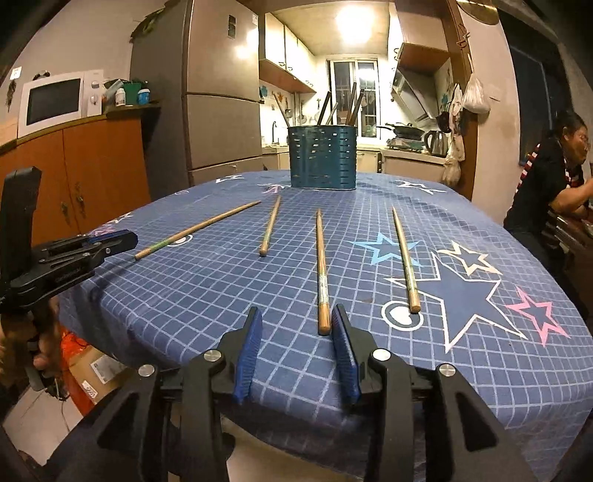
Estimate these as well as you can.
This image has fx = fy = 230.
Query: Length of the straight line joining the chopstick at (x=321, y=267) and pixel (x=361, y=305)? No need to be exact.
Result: About 48 mm
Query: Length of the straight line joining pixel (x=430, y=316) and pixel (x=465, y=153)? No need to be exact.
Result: About 1451 mm
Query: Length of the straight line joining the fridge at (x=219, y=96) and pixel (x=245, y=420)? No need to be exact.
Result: About 1172 mm
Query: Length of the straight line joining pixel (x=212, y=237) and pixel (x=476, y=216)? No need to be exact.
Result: About 430 mm
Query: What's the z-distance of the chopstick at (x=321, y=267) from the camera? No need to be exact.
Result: About 177 mm
